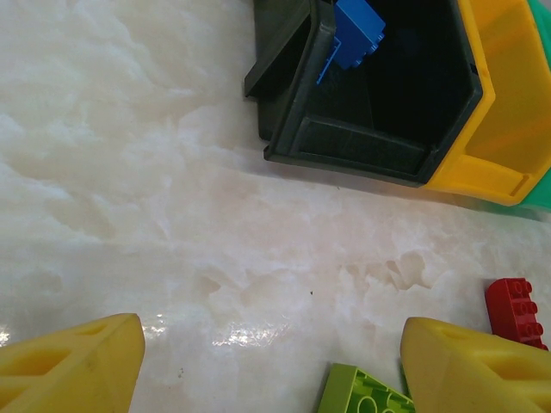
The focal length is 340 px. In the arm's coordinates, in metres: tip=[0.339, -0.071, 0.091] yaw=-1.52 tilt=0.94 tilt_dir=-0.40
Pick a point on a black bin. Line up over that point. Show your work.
Black bin: at (370, 146)
Going straight down, the gripper lands at: (186, 334)
Offset right in the picture ≈ 0.084 m
Offset up in the picture ≈ 0.103 m
Picture right, in the arm's axes = (cos(yaw), sin(yaw)) = (cos(-1.52), sin(-1.52)) = (0.051, -0.999)
Picture up, in the arm's axes = (-sin(yaw), cos(yaw)) = (0.999, 0.051)
Move = offset right × picture right + offset up × picture up = 0.084 × (0.051, -0.999) + 0.103 × (0.999, 0.051) = (0.107, -0.079) m
Goal = tip + move = (0.339, -0.071) + (0.107, -0.079) = (0.446, -0.150) m
Length of the move = √(0.107² + (-0.079)²) = 0.133 m
Already lined up (within 0.02 m)? 0.133 ≥ 0.02, so no
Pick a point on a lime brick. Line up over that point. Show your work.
Lime brick: at (366, 397)
Going straight down, the gripper lands at: (186, 334)
Offset right in the picture ≈ 0.088 m
Offset up in the picture ≈ -0.028 m
Picture right, in the arm's axes = (cos(yaw), sin(yaw)) = (cos(-1.52), sin(-1.52)) = (0.051, -0.999)
Picture up, in the arm's axes = (-sin(yaw), cos(yaw)) = (0.999, 0.051)
Move = offset right × picture right + offset up × picture up = 0.088 × (0.051, -0.999) + (-0.028) × (0.999, 0.051) = (-0.023, -0.089) m
Goal = tip + move = (0.339, -0.071) + (-0.023, -0.089) = (0.316, -0.160) m
Length of the move = √((-0.023)² + (-0.089)²) = 0.092 m
Already lined up (within 0.02 m)? 0.092 ≥ 0.02, so no
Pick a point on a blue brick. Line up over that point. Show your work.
Blue brick: at (357, 35)
Going straight down, the gripper lands at: (186, 334)
Offset right in the picture ≈ 0.090 m
Offset up in the picture ≈ 0.198 m
Picture right, in the arm's axes = (cos(yaw), sin(yaw)) = (cos(-1.52), sin(-1.52)) = (0.051, -0.999)
Picture up, in the arm's axes = (-sin(yaw), cos(yaw)) = (0.999, 0.051)
Move = offset right × picture right + offset up × picture up = 0.090 × (0.051, -0.999) + 0.198 × (0.999, 0.051) = (0.202, -0.080) m
Goal = tip + move = (0.339, -0.071) + (0.202, -0.080) = (0.541, -0.151) m
Length of the move = √(0.202² + (-0.080)²) = 0.217 m
Already lined up (within 0.02 m)? 0.217 ≥ 0.02, so no
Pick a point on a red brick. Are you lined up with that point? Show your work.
Red brick: at (516, 311)
Going straight down, the gripper lands at: (186, 334)
Offset right in the picture ≈ 0.250 m
Offset up in the picture ≈ 0.019 m
Picture right, in the arm's axes = (cos(yaw), sin(yaw)) = (cos(-1.52), sin(-1.52)) = (0.051, -0.999)
Picture up, in the arm's axes = (-sin(yaw), cos(yaw)) = (0.999, 0.051)
Move = offset right × picture right + offset up × picture up = 0.250 × (0.051, -0.999) + 0.019 × (0.999, 0.051) = (0.032, -0.249) m
Goal = tip + move = (0.339, -0.071) + (0.032, -0.249) = (0.371, -0.320) m
Length of the move = √(0.032² + (-0.249)²) = 0.251 m
Lined up (within 0.02 m)? 0.251 ≥ 0.02, so no
